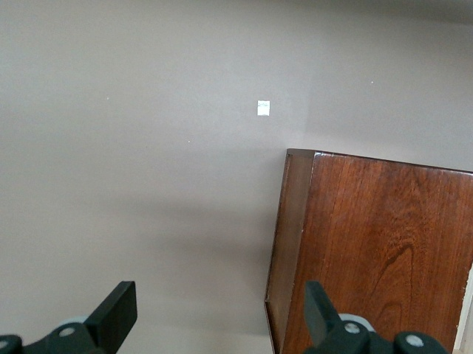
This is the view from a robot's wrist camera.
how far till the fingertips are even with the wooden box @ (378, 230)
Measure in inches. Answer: Roughly 9.3 inches.
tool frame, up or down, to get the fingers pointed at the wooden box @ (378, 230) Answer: Move down.
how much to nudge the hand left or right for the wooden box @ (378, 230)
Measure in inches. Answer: Just about 8.1 inches right.
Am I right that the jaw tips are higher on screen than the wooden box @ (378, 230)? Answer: No.
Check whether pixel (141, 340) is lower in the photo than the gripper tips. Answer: Yes.
